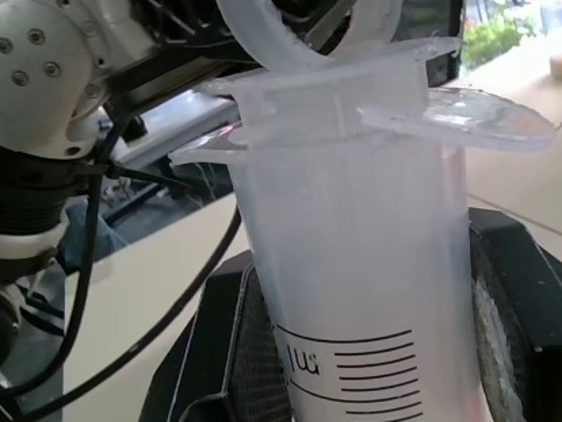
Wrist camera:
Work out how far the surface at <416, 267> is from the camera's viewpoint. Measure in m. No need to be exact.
Approximately 0.07 m.
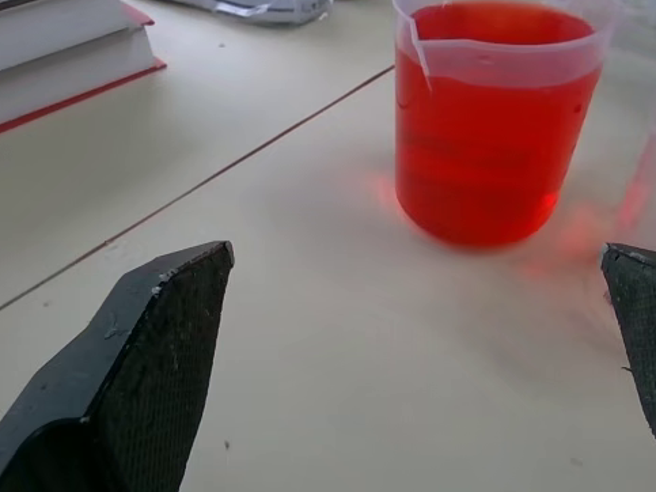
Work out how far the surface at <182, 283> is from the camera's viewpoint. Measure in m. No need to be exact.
Approximately 0.08 m.
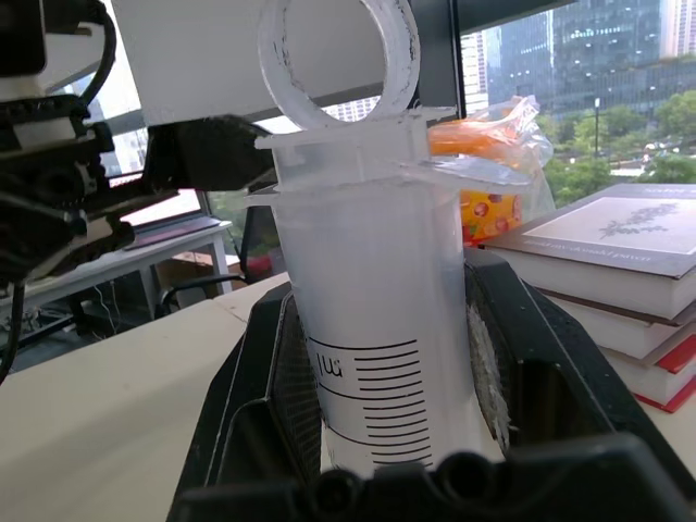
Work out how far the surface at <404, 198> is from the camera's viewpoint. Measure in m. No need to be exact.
Approximately 0.07 m.
